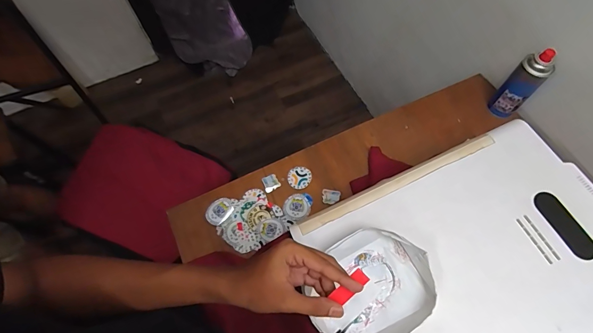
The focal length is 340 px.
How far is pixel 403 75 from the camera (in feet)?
5.805

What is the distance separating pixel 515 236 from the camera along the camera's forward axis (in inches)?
22.27

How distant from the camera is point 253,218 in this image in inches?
30.05

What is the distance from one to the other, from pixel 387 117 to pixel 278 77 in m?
1.223

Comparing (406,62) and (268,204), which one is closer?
(268,204)

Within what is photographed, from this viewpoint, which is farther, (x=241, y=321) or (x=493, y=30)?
(x=493, y=30)

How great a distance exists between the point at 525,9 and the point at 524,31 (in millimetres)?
88

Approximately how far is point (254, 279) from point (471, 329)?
1.215ft

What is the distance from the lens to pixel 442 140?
0.851 m

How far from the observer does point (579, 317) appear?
19.94 inches

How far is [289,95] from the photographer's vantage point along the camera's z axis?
74.49 inches

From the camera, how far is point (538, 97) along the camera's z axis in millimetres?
771

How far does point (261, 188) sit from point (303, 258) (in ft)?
1.444

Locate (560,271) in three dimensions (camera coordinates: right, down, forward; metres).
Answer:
(0.422, 0.167, 0.535)

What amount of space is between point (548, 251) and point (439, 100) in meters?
0.453

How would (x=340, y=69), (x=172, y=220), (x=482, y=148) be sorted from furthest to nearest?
(x=340, y=69) → (x=172, y=220) → (x=482, y=148)

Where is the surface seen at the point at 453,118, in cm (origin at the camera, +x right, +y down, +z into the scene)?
(40.4, -12.4, 86.0)

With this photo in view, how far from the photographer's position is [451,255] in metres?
0.571

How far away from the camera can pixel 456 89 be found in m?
0.892

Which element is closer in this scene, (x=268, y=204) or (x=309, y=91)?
(x=268, y=204)

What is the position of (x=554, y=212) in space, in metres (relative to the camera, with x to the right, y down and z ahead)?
(0.443, 0.079, 0.576)

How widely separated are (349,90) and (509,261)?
1467mm

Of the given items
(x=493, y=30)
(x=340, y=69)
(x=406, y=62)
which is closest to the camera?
(x=493, y=30)
